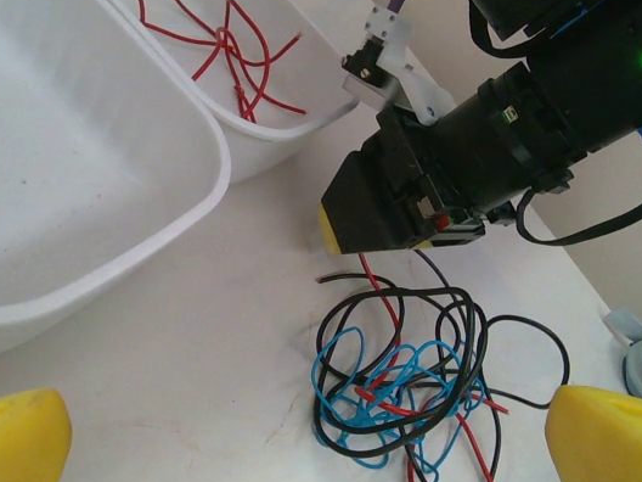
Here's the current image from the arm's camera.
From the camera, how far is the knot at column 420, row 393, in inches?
12.1 inches
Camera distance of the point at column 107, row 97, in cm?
25.2 centimeters
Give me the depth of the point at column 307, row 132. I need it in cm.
27.8 centimeters
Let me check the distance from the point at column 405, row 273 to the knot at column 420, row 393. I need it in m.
0.096 meters
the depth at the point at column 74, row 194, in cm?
23.8 centimeters
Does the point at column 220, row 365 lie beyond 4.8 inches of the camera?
Yes
